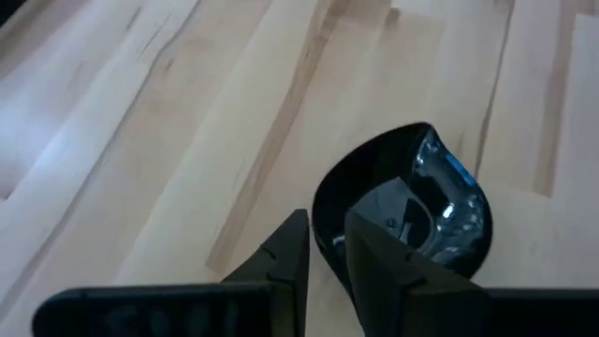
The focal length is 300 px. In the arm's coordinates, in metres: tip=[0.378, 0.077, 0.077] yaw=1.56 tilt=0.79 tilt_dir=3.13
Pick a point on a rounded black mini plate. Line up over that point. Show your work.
Rounded black mini plate: pixel (411, 211)
Going straight down, the gripper lands at: (323, 246)
Offset right in the image ≈ 0.044 m
Offset up in the image ≈ 0.017 m
Image right, in the arm's axes = (cos(yaw), sin(yaw)) = (cos(1.56), sin(1.56)) = (0.011, 1.000)
Image up, in the arm's axes = (-sin(yaw), cos(yaw)) = (-1.000, 0.011)
Move = offset right × image right + offset up × image up = 0.044 × (0.011, 1.000) + 0.017 × (-1.000, 0.011) = (-0.017, 0.044) m
New position = tip + move = (0.378, 0.077) + (-0.017, 0.044) = (0.361, 0.121) m
Distance to move = √((-0.017)² + 0.044²) = 0.047 m
Lined up before the move (within 0.02 m)? 0.047 ≥ 0.02, so no
